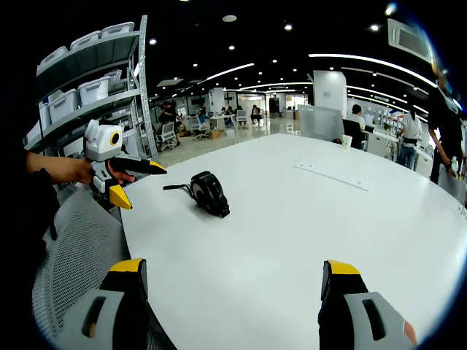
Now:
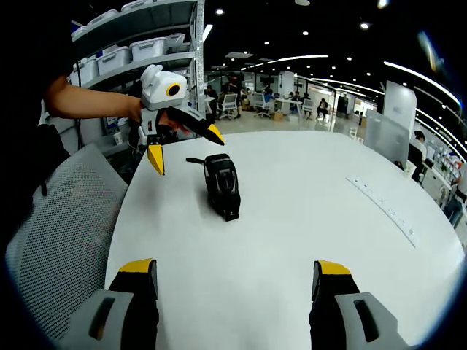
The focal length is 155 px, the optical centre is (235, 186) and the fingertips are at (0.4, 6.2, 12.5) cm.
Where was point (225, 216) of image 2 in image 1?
[221, 214]
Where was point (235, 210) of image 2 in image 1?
[226, 207]
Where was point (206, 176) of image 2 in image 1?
[196, 192]
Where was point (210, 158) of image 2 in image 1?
[197, 176]
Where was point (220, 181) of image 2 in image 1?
[212, 189]
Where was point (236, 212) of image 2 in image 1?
[227, 209]
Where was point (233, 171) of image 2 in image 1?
[217, 181]
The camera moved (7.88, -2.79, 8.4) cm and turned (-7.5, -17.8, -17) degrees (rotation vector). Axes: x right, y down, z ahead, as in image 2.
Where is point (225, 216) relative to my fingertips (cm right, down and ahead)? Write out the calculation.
Same point in image 1: (221, 214)
Lens distortion: small
Without the rotation = (221, 214) rotated by (7.5, 17.8, 17) degrees = (264, 196)
Disparity in x = 264 - 225 = 39 px
Pixels from centre = 264 - 235 = 29 px
Depth = (focal length × move right - pixels from centre × move ahead) / disparity = (155 × 7.88 - 29 × 8.4) / 39 = (1221.4 - 243.6) / 39 = 977.8 / 39 = 25.1 cm
Right of the camera = (x - centre x) × depth / focal length = (225 - 235) × 25.1 / 155 = -1.6 cm
Down from the camera = (y - centre y) × depth / focal length = (216 - 186) × 25.1 / 155 = 4.9 cm
Offset = (right, down, depth) - fingertips = (-1.6, 4.9, 25.1) - (0.4, 6.2, 12.5) = (-2.0, -1.3, 12.6) cm
Between the fingers? no
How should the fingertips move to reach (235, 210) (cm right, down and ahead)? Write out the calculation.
Same point in image 1: (226, 207)
Lens distortion: small
Without the rotation = (226, 207) rotated by (7.5, 17.8, 17) degrees = (271, 191)
Disparity in x = 271 - 235 = 36 px
Pixels from centre = 271 - 235 = 36 px
Depth = (focal length × move right - pixels from centre × move ahead) / disparity = (155 × 7.88 - 36 × 8.4) / 36 = (1221.4 - 302.4) / 36 = 919 / 36 = 25.5 cm
Right of the camera = (x - centre x) × depth / focal length = (235 - 235) × 25.5 / 155 = 0.0 cm
Down from the camera = (y - centre y) × depth / focal length = (210 - 186) × 25.5 / 155 = 3.9 cm
Offset = (right, down, depth) - fingertips = (0.0, 3.9, 25.5) - (0.4, 6.2, 12.5) = (-0.4, -2.3, 13.0) cm
Between the fingers? no
